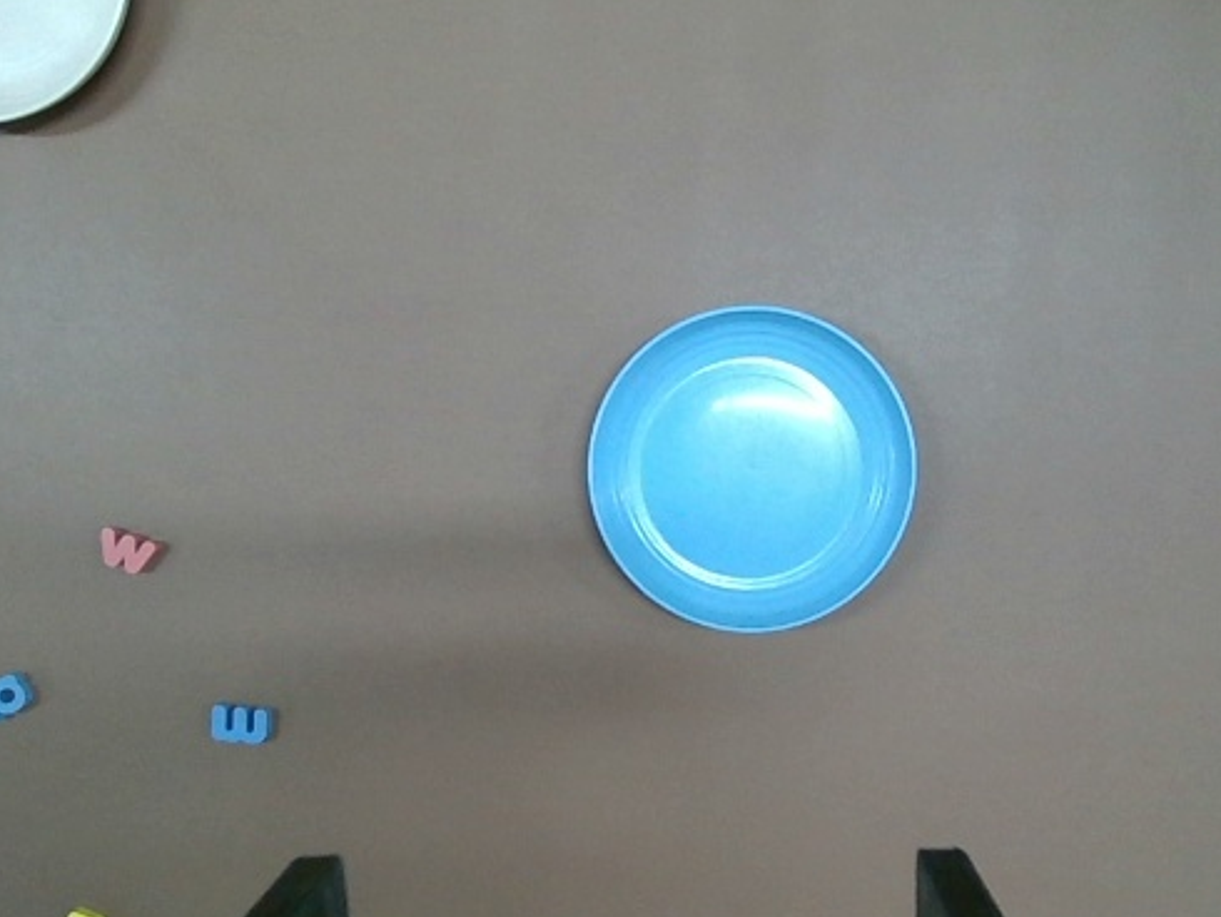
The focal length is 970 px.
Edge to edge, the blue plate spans 8 inches.
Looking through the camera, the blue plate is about 23 inches away.
